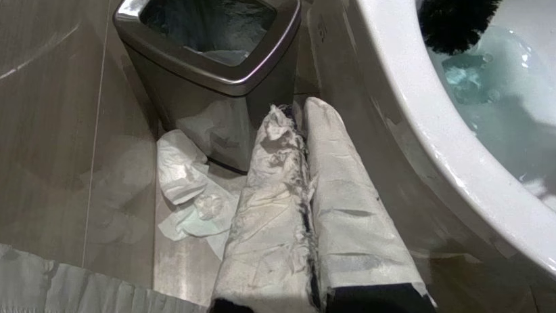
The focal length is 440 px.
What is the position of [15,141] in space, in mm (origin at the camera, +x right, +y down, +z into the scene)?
(-203, -12, 331)

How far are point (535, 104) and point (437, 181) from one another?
0.293m

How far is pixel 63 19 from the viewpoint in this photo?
0.436 meters

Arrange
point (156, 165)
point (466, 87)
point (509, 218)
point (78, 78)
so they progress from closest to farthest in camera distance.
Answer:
point (509, 218) < point (78, 78) < point (466, 87) < point (156, 165)

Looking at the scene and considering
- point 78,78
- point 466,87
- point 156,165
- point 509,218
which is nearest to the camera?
point 509,218

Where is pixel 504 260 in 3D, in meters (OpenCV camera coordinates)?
(0.179, 0.081, 0.357)

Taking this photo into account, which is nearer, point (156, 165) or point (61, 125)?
point (61, 125)

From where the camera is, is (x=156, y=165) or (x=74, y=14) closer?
(x=74, y=14)

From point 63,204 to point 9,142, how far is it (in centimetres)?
10.5

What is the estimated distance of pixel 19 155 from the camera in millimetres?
334

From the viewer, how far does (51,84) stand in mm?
399

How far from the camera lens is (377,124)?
43.1cm

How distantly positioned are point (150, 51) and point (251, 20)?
168 mm

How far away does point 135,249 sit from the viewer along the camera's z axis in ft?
2.057

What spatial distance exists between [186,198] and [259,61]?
11.79 inches

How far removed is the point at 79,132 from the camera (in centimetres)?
45.7

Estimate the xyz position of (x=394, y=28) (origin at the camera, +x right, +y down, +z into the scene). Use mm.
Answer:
(110, -122, 418)

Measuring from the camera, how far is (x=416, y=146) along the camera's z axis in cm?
37.6

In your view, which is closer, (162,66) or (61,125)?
(61,125)

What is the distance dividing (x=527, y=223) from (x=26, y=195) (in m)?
0.389

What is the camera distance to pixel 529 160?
1.772 feet

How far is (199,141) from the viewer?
29.29 inches

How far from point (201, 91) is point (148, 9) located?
0.476 ft
